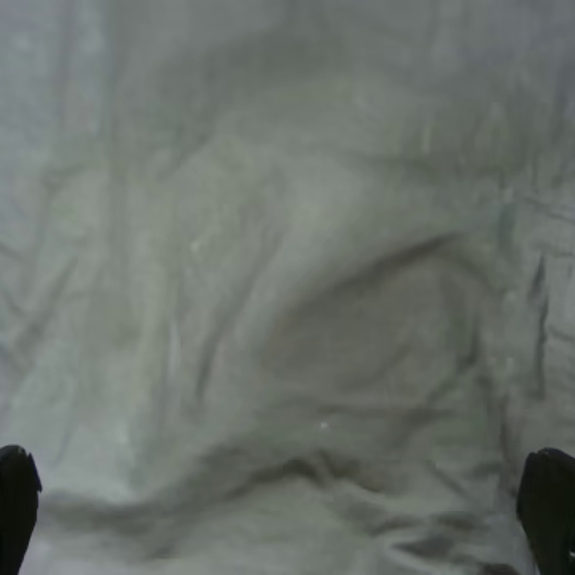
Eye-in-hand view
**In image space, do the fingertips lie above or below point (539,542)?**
above

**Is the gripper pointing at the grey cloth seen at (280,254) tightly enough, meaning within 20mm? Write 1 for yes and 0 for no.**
1

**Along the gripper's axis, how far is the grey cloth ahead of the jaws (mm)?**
around 128mm

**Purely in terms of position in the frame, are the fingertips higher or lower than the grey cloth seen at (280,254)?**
lower

